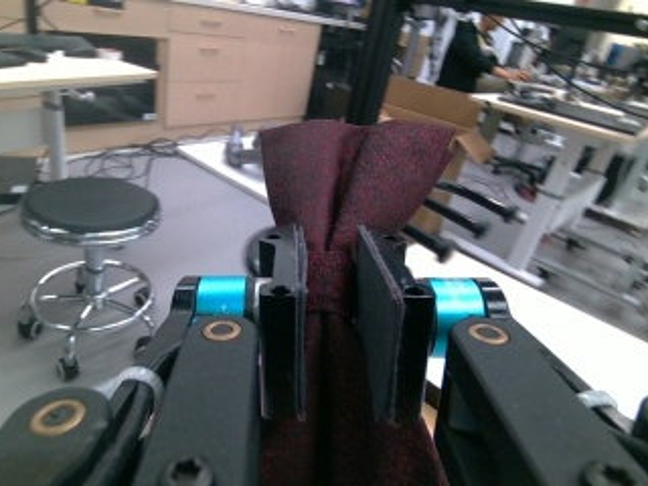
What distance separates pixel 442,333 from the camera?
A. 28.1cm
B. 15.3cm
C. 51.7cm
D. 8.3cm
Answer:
D. 8.3cm
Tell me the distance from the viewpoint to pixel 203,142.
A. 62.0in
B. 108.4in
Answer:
B. 108.4in
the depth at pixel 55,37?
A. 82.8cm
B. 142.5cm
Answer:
B. 142.5cm
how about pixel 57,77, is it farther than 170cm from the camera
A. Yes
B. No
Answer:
B. No
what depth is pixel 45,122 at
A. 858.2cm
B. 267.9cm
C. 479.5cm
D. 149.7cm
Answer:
D. 149.7cm
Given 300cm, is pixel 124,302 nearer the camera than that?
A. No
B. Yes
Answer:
B. Yes
